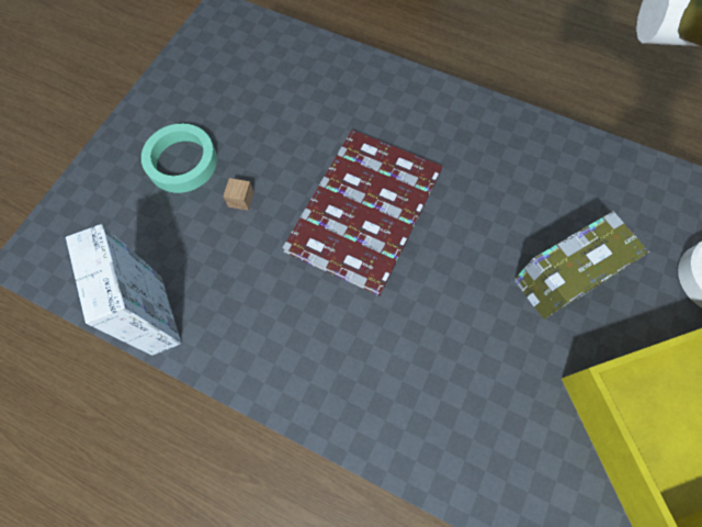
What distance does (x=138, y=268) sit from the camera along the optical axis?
57.0 centimetres

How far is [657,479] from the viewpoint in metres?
0.556

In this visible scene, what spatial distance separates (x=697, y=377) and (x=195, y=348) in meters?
0.622

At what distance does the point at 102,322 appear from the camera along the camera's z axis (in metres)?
0.479

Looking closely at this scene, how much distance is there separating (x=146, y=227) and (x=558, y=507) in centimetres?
62.9

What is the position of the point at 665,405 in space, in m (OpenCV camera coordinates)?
(0.377, 0.170, 0.586)

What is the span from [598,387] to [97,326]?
522 millimetres

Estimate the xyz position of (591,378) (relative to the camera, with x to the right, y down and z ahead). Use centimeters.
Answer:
(26.2, 12.4, 53.0)

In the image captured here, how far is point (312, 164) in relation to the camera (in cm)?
71.9

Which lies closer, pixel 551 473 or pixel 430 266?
pixel 551 473

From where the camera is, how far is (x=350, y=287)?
0.649 meters

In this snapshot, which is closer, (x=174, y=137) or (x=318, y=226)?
(x=318, y=226)

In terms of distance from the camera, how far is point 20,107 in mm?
1686

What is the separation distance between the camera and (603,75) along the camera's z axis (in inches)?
67.05

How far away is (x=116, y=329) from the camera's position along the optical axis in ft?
1.667

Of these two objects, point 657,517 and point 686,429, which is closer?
point 657,517

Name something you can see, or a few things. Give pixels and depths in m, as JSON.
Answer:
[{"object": "book", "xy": [363, 212], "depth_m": 0.673}, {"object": "box", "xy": [121, 291], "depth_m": 0.480}, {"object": "block", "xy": [238, 193], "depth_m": 0.669}]

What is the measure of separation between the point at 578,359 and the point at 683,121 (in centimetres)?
144.0
